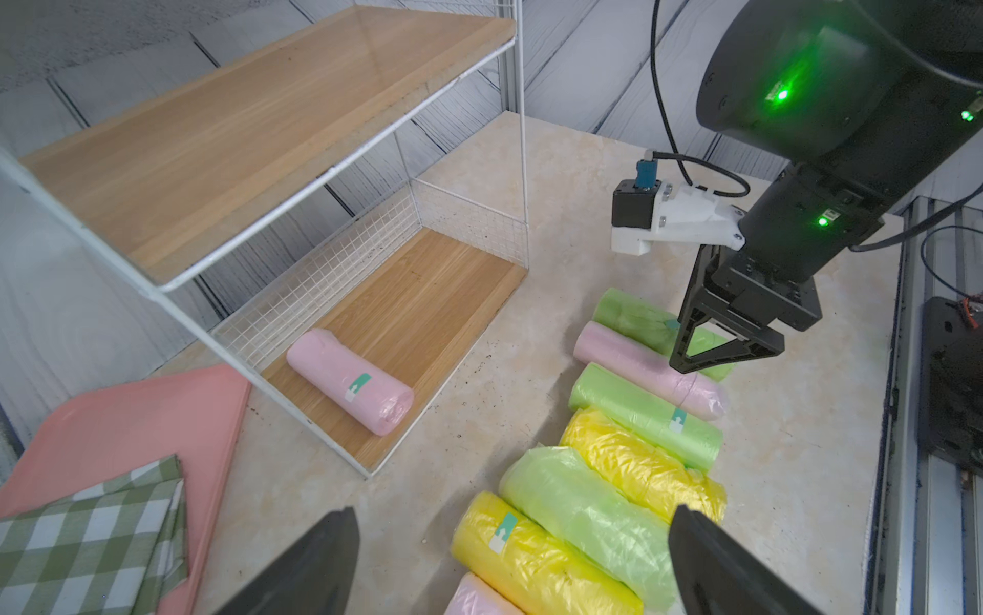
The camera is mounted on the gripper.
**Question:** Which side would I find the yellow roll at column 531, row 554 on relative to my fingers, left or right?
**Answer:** right

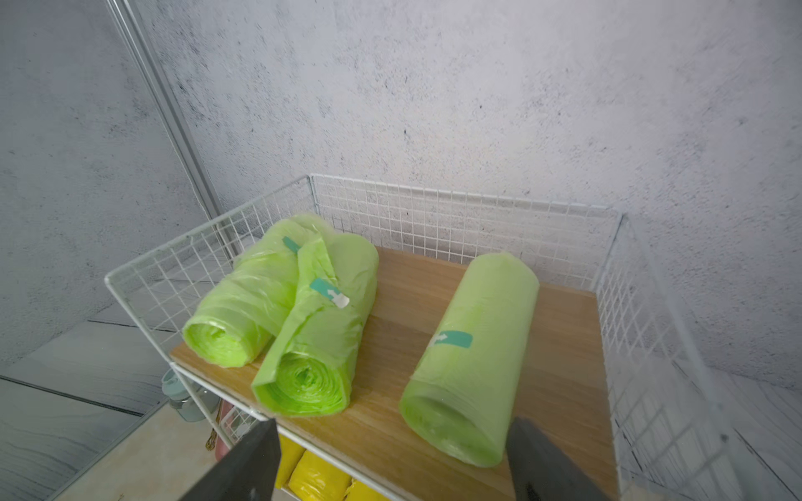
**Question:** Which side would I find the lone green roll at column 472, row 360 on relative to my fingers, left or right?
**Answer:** right

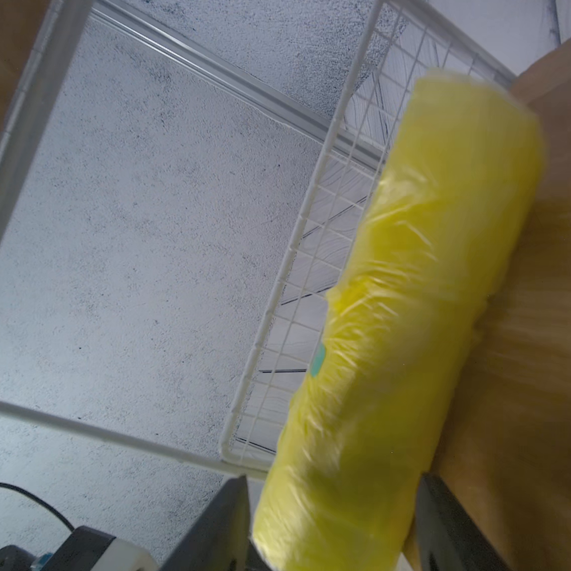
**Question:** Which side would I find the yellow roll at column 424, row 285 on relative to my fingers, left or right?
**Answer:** right

